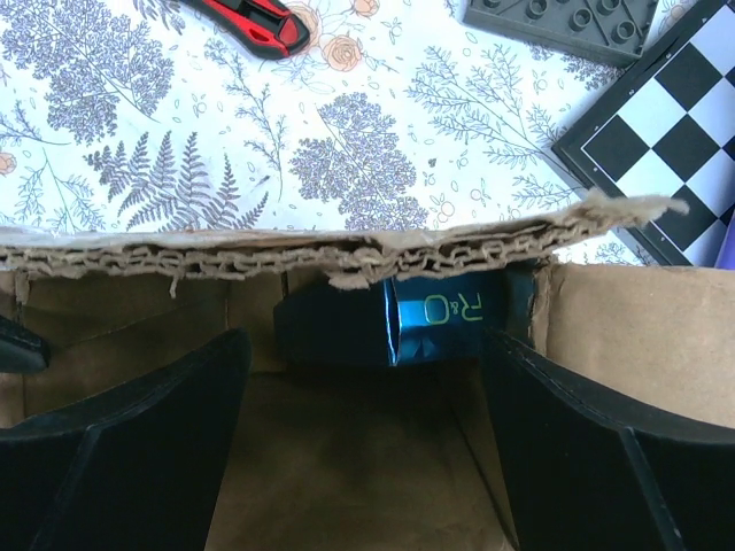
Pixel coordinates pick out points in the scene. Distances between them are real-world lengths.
point x=543, y=519 → point x=671, y=243 length: 303 mm.
estimated depth of point x=163, y=201: 345 mm.
estimated depth of point x=175, y=212: 346 mm.
Euclidean point x=175, y=212–point x=79, y=528: 312 mm.
lens-to-point x=79, y=528 distance: 66 mm.
point x=482, y=74 z distance from camera: 338 mm.
